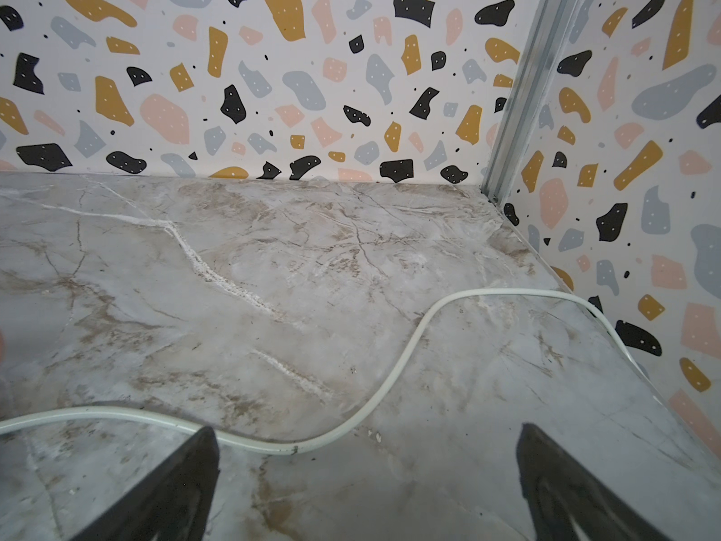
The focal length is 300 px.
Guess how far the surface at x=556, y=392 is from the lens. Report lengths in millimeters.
215mm
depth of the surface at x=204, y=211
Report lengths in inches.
14.2in
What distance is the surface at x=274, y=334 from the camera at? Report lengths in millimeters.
237mm
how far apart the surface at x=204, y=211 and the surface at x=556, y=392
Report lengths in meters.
0.385m
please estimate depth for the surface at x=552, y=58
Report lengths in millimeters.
393mm
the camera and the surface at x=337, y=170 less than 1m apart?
yes
